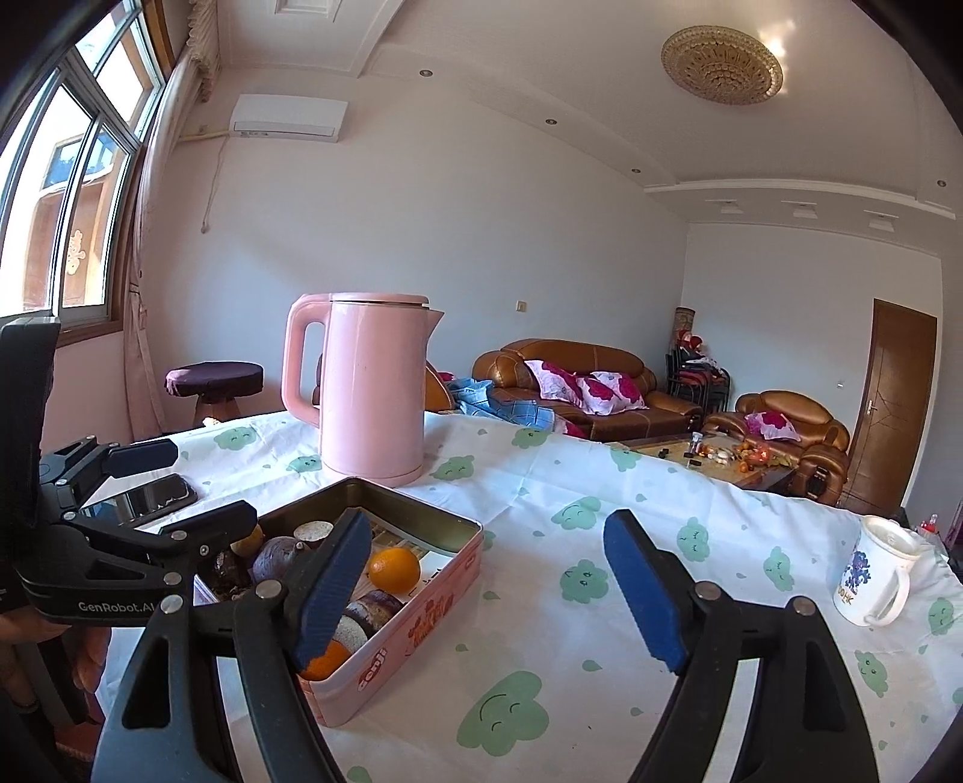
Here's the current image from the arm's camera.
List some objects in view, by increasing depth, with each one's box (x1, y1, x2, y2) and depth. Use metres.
purple round fruit: [250, 536, 307, 584], 0.210 m
orange fruit: [368, 547, 421, 594], 0.251 m
pink rectangular tin box: [195, 478, 483, 726], 0.313 m
pink electric kettle: [282, 293, 444, 487], 0.415 m
purple round stool: [166, 361, 264, 428], 1.542 m
pink floral pillow: [525, 360, 584, 410], 2.523 m
pink floral pillow: [745, 411, 802, 441], 2.551 m
pink floral pillow: [577, 372, 647, 416], 2.764 m
brown leather sofa: [472, 338, 702, 442], 2.990 m

